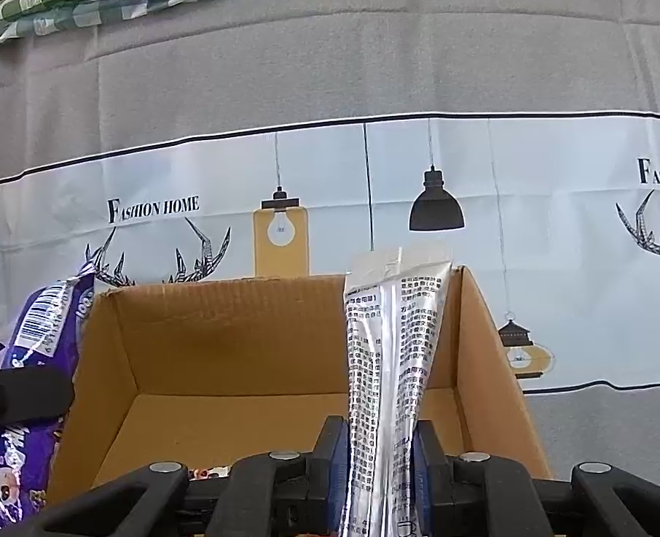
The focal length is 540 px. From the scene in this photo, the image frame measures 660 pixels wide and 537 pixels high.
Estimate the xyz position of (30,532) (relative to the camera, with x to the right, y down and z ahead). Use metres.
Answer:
(-0.045, 0.037, 0.064)

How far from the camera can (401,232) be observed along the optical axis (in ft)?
1.866

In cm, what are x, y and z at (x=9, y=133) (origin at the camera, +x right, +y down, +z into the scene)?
(-42.0, -18.0, 60.7)

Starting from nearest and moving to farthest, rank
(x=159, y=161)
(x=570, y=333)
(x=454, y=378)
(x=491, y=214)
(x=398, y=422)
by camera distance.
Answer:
(x=398, y=422)
(x=454, y=378)
(x=570, y=333)
(x=491, y=214)
(x=159, y=161)

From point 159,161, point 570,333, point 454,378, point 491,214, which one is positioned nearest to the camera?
point 454,378

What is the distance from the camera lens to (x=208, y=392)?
43.1 centimetres

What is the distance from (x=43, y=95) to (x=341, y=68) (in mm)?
375

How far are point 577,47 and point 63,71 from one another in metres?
0.612

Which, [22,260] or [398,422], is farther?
[22,260]

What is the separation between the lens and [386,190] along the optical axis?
0.571 metres

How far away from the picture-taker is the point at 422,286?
0.165 m

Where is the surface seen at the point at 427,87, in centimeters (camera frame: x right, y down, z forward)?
(10.2, -19.6, 55.8)

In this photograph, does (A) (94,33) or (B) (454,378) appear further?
(A) (94,33)

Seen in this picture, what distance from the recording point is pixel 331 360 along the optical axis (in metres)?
0.408

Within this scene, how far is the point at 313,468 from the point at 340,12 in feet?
1.844

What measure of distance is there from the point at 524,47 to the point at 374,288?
19.42 inches

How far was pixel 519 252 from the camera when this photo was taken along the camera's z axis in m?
0.536

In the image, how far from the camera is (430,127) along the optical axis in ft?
1.838

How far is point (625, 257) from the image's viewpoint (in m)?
0.510

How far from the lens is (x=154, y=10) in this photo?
1.861 feet

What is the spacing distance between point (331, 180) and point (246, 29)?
0.201 metres

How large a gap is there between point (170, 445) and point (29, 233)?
0.403 meters

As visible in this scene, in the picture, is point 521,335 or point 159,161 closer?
point 521,335
